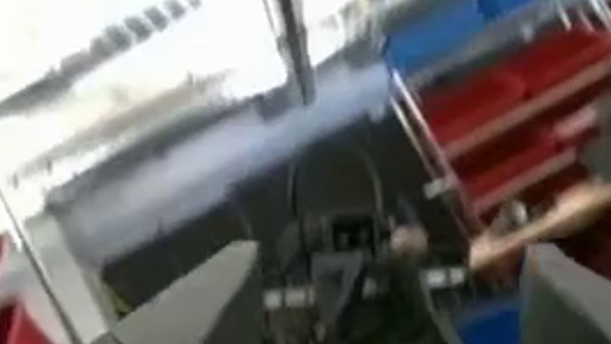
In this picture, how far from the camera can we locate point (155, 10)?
146.99 inches

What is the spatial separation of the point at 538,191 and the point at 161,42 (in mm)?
2053

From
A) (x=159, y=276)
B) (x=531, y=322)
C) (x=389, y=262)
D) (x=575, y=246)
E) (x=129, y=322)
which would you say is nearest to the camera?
(x=129, y=322)

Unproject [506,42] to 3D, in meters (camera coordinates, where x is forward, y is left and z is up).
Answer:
(3.650, -1.000, 0.646)

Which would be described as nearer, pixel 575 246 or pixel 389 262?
pixel 389 262

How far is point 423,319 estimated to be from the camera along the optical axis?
63.3 cm

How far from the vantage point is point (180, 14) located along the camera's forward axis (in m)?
3.851

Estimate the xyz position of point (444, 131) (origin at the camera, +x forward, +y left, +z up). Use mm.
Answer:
(3601, -678, 197)

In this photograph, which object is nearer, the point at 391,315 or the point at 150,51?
the point at 391,315

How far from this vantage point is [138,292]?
389.9cm

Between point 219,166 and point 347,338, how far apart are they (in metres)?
3.385

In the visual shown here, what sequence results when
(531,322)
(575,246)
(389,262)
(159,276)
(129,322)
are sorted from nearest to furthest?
(129,322)
(531,322)
(389,262)
(575,246)
(159,276)

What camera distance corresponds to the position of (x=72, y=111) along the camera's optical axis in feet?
12.906

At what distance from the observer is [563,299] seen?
8.9 centimetres

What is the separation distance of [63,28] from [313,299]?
3253 mm

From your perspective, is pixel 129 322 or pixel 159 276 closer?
pixel 129 322

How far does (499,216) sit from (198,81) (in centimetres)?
172.6

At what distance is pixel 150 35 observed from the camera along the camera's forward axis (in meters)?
3.912

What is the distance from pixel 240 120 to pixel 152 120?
0.462m

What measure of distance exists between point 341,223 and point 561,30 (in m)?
3.298

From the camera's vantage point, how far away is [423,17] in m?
3.564

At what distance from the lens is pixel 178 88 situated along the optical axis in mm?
3957

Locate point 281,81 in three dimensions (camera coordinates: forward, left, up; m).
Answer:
(3.982, 0.126, 0.489)
